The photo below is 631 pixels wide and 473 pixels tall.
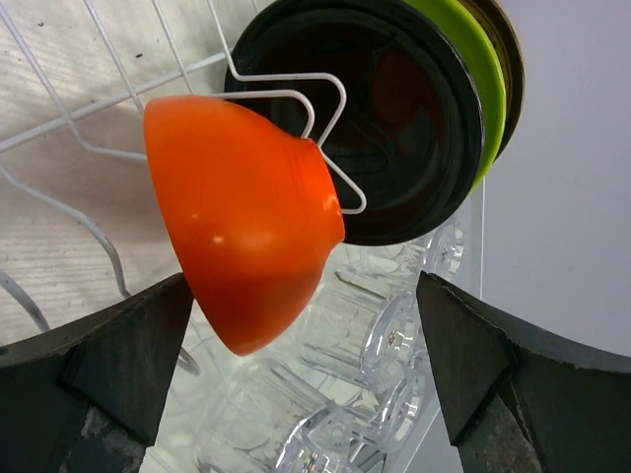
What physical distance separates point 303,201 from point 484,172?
0.413ft

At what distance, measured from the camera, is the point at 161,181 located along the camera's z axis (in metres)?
0.116

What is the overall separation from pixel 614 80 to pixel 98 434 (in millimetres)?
550

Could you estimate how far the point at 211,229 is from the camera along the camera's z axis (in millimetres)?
117

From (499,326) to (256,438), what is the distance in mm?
148

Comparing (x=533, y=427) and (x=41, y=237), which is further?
(x=41, y=237)

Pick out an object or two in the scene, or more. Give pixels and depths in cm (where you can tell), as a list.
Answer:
- black plate (414, 128): 20.8 cm
- olive-yellow plate (513, 89): 21.5 cm
- orange bowl (246, 217): 12.3 cm
- clear cups (373, 397)
- lime-green plate (483, 69): 18.7 cm

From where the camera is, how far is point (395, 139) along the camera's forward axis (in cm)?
22.2

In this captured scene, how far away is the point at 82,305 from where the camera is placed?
201 millimetres

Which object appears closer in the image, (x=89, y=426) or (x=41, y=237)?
(x=89, y=426)

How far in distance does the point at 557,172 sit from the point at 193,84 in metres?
0.423

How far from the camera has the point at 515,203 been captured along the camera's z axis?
0.479 m

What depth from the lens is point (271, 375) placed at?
0.721 feet

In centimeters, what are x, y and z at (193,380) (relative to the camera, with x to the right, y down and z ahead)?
(-9.1, 10.0, 27.1)

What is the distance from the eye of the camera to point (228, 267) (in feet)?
0.398

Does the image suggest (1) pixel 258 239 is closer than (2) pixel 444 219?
Yes

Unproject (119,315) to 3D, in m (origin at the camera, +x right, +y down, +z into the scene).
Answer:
(-0.054, 0.020, 0.101)

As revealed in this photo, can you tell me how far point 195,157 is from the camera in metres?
0.121
